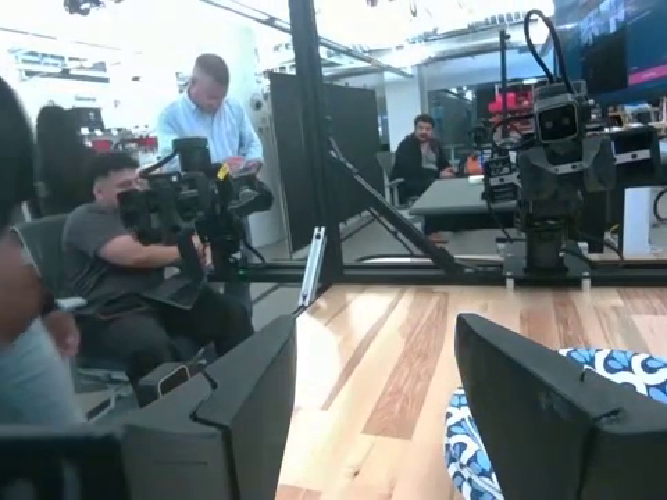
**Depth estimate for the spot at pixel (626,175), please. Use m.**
0.517

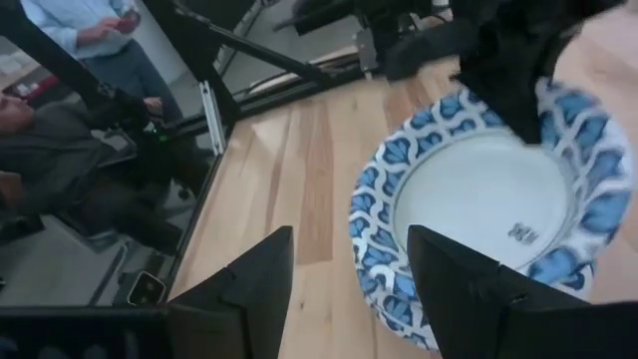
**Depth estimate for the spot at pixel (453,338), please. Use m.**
0.078

